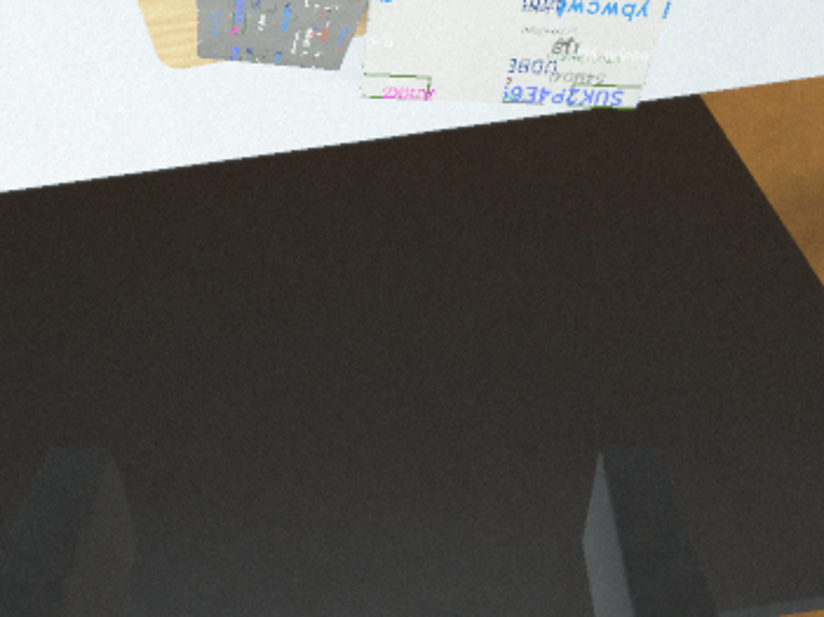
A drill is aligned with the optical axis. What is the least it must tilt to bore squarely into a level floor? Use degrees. 46
